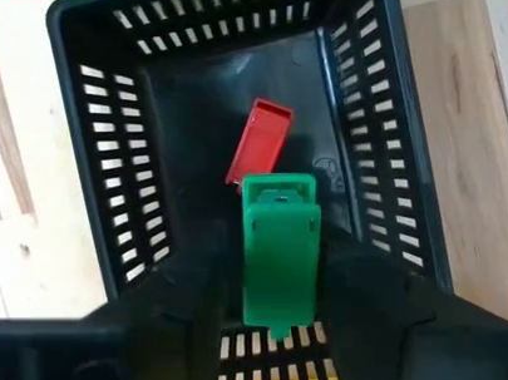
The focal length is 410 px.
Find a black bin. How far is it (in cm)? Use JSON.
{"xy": [269, 23], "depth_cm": 17.0}
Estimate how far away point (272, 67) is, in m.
0.180
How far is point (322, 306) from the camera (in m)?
0.092
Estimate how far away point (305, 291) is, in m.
0.092
